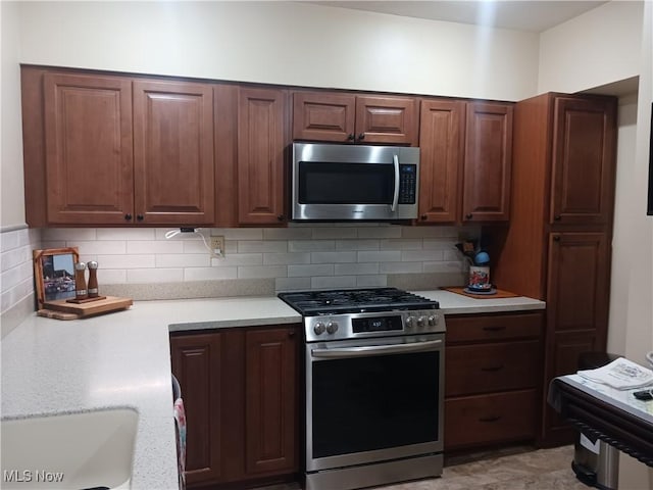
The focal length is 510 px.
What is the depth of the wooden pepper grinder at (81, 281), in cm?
249.8
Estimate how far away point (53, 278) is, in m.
2.553
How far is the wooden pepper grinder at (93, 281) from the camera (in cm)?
256.2
